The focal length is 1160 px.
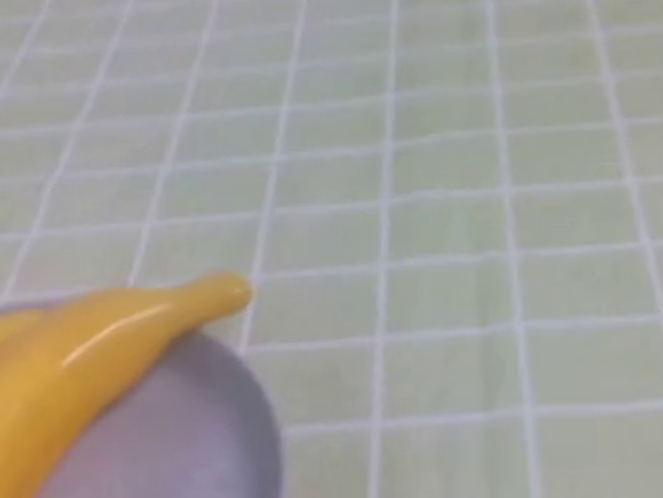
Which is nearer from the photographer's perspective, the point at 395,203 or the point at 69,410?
the point at 69,410

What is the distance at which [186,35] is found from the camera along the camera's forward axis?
0.595 metres

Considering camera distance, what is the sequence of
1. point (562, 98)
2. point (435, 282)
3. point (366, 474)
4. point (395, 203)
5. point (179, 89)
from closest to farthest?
point (366, 474)
point (435, 282)
point (395, 203)
point (562, 98)
point (179, 89)

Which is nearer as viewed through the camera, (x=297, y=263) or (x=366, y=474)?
(x=366, y=474)

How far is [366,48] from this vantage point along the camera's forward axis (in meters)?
0.562

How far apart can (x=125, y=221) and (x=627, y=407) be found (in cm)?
22.0

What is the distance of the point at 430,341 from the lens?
399 mm

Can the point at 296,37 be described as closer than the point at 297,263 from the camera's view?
No

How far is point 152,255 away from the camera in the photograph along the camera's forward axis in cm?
45.7

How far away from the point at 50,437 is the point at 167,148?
7.49 inches

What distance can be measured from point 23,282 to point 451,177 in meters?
0.173

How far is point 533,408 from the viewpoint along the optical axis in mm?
368

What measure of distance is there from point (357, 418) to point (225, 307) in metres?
0.071

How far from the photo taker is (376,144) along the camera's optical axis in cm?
49.7

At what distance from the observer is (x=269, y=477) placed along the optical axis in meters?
0.356

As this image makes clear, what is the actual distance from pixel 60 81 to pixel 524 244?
0.857 feet

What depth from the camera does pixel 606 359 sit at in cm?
38.0

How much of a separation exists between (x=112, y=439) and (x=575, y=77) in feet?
0.869

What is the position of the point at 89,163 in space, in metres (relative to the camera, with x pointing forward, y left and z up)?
(0.515, 0.106, 0.037)

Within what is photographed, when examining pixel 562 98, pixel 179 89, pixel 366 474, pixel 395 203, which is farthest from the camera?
pixel 179 89

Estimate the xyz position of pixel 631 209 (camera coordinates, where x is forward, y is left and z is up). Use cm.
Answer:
(43.9, -11.4, 1.5)

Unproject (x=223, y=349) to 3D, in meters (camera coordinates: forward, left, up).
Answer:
(0.384, 0.036, -0.033)

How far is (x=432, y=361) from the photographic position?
1.283ft
